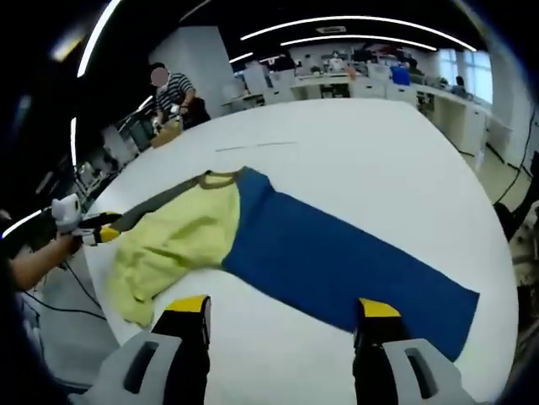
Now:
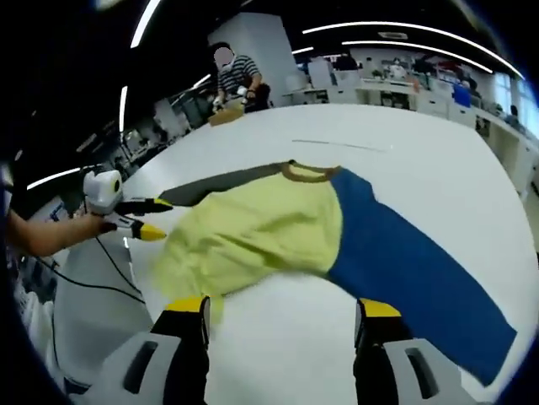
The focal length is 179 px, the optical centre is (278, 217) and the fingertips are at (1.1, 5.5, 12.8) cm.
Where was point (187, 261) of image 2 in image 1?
[125, 273]
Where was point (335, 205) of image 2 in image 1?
[235, 204]
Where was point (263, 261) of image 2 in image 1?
[174, 263]
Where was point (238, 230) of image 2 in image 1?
[162, 242]
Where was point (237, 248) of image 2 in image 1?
[155, 256]
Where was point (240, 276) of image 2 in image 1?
[159, 279]
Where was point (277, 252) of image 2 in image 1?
[183, 254]
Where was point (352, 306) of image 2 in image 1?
[249, 293]
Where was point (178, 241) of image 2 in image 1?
[120, 260]
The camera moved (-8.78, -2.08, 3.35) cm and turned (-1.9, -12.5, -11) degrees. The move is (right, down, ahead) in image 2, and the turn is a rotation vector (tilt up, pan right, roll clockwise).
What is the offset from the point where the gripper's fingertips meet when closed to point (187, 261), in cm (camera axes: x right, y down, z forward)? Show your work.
Same point in image 1: (125, 273)
Lens distortion: too large to triangulate
Estimated depth ≈ 24.6 cm
Right of the camera ≈ -14.2 cm
Down from the camera ≈ 6.8 cm
From the fingertips = (right, down, depth) − fingertips = (-14.2, 6.8, 24.6) − (1.1, 5.5, 12.8) = (-15.3, 1.3, 11.8) cm
Between the fingers? no
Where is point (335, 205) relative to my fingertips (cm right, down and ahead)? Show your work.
Same point in image 1: (235, 204)
Lens distortion: small
Corrected for the turn = (235, 204) rotated by (1.9, 12.5, 11) degrees = (278, 194)
Disparity in x = 278 − 335 = -57 px
Pixels from centre = 278 − 278 = 0 px
Depth = (focal length × move right − pixels from centre × move ahead) / disparity = (179 × (-8.78) − 0 × 3.35) / (-57) = (-1571.62 − 0) / (-57) = -1571.62 / (-57) = 27.6 cm
Right of the camera ≈ 9.1 cm
Down from the camera ≈ -1.9 cm
From the fingertips = (right, down, depth) − fingertips = (9.1, -1.9, 27.6) − (1.1, 5.5, 12.8) = (8.0, -7.4, 14.8) cm
Between the fingers? no
